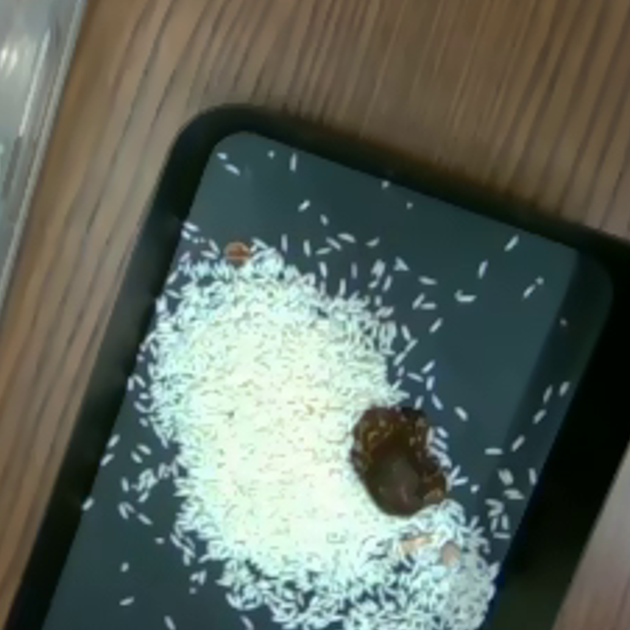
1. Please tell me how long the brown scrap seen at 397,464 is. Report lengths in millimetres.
45 mm.
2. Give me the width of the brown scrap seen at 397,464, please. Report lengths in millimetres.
29 mm.
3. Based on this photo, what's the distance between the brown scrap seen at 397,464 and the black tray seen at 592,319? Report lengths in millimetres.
96 mm.
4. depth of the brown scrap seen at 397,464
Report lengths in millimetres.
361 mm.
